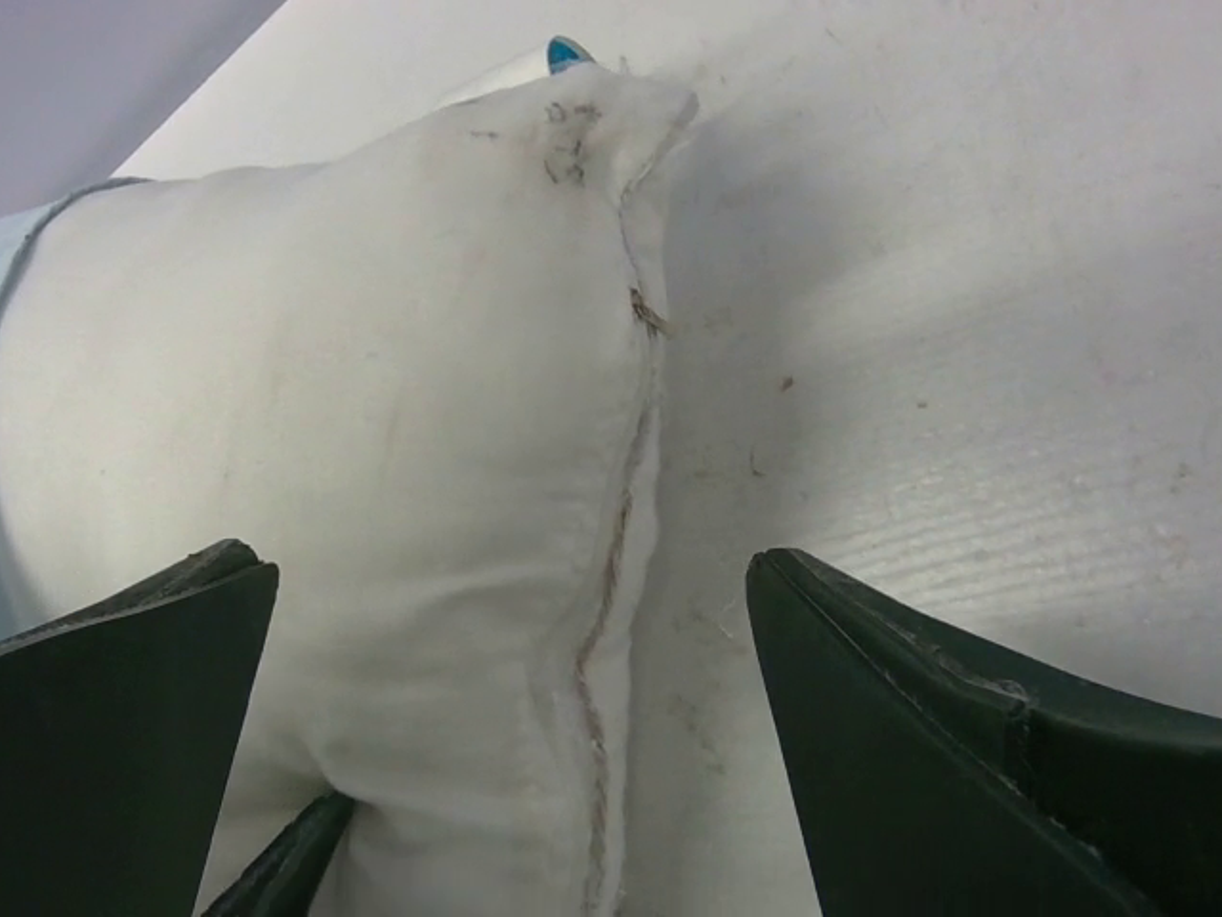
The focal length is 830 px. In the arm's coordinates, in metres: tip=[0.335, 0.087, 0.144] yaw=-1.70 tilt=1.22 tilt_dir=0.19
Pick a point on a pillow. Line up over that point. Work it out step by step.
Pillow: at (323, 363)
Where the gripper would land: (809, 598)
Offset right in the picture ≈ -0.066 m
Offset up in the picture ≈ 0.054 m
Picture right, in the arm's axes = (cos(yaw), sin(yaw)) = (cos(-1.70), sin(-1.70)) = (-0.129, -0.992)
Picture up, in the arm's axes = (-sin(yaw), cos(yaw)) = (0.992, -0.129)
Move = offset right * picture right + offset up * picture up = -0.066 * (-0.129, -0.992) + 0.054 * (0.992, -0.129) = (0.062, 0.059) m
Goal = tip + move = (0.335, 0.087) + (0.062, 0.059) = (0.397, 0.146) m
Length of the move = sqrt(0.062^2 + 0.059^2) = 0.086 m
Already lined up (within 0.02 m)? 0.086 >= 0.02, so no
